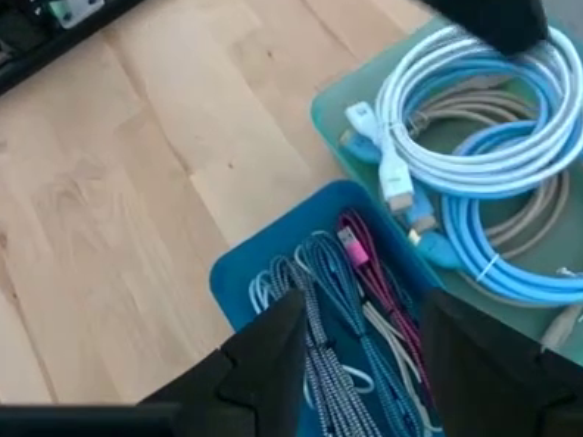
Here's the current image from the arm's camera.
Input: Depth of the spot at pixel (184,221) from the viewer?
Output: 425mm
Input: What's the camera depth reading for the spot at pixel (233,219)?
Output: 415mm
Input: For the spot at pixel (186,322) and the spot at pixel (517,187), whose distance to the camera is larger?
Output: the spot at pixel (186,322)
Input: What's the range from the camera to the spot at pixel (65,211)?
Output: 455mm
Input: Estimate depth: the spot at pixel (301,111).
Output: 434mm
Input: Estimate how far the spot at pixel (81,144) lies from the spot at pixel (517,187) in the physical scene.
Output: 393mm
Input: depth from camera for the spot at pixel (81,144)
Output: 475mm
